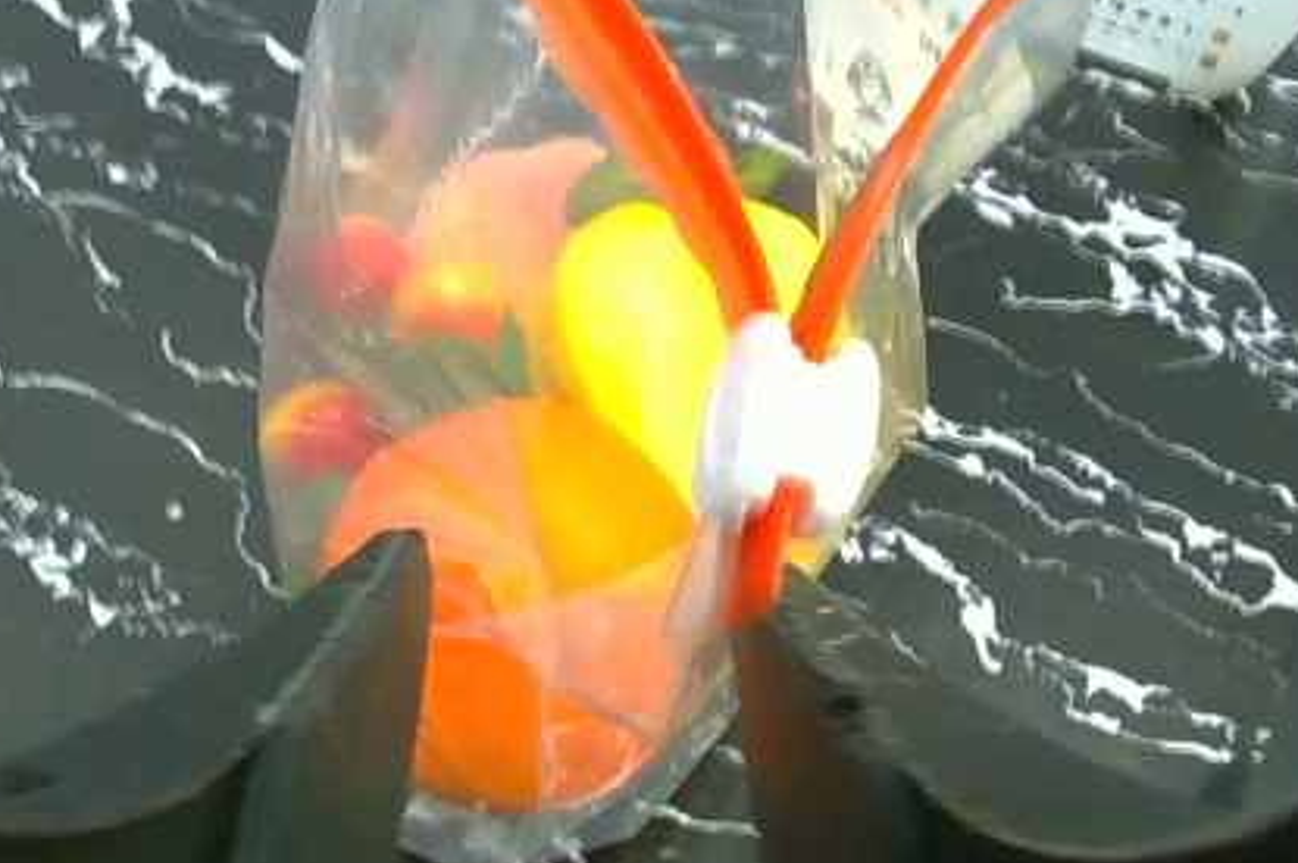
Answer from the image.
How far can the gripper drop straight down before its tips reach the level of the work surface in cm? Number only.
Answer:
16.8
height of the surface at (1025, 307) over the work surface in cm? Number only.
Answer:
0.0
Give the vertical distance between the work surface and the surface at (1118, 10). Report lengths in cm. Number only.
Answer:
3.3
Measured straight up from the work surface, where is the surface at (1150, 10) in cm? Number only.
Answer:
3.7
